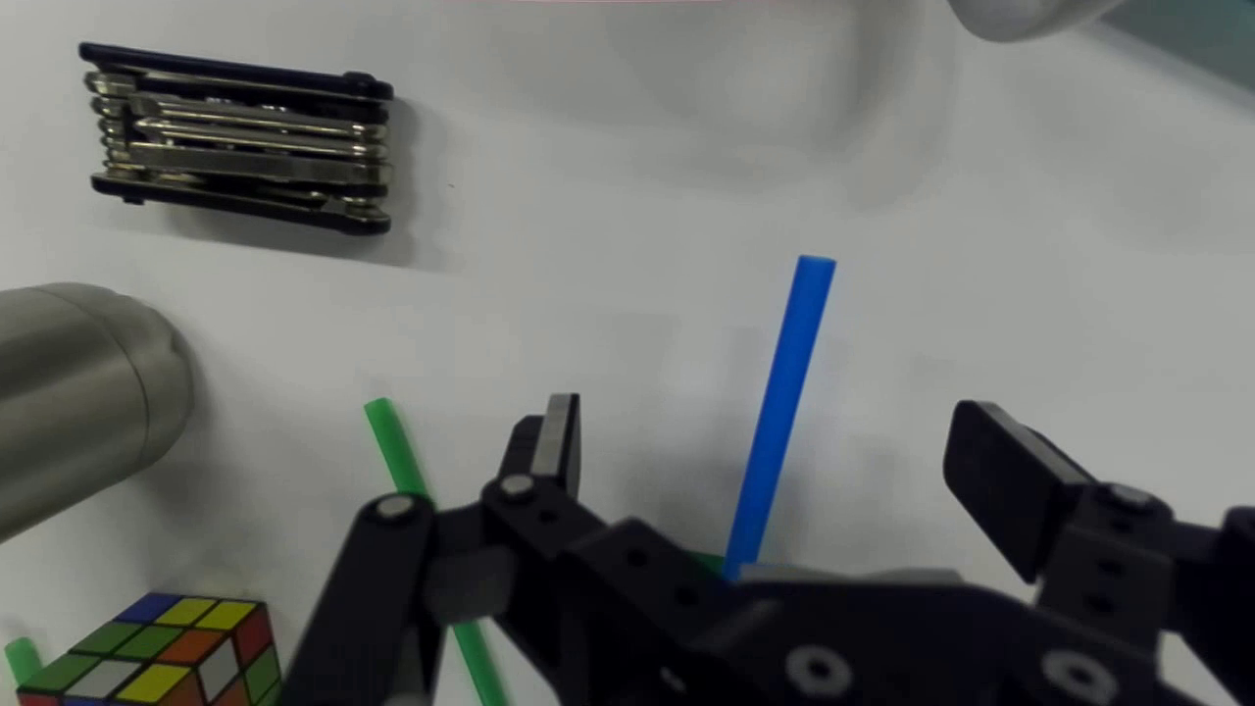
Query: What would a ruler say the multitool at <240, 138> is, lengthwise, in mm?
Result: Approximately 83 millimetres
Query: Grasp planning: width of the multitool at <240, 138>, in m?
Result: Approximately 0.041 metres
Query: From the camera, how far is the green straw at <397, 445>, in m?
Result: Approximately 0.235 metres
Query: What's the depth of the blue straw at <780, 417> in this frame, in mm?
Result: Approximately 155 millimetres
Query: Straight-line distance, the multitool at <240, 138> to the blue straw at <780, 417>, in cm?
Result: Approximately 16.3 centimetres
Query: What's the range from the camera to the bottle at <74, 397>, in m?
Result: Approximately 0.196 metres
